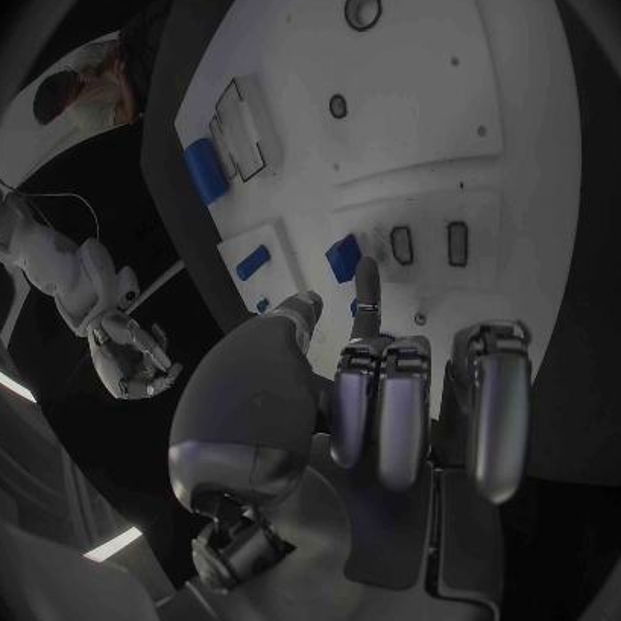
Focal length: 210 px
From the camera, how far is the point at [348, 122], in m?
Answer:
0.109 metres.
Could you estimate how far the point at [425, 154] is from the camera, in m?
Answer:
0.092 metres.
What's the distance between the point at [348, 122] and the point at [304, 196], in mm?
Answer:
73 millimetres.
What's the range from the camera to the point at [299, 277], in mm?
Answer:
236 millimetres.
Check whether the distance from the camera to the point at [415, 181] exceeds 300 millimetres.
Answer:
No.
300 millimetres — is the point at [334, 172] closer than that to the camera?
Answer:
Yes.
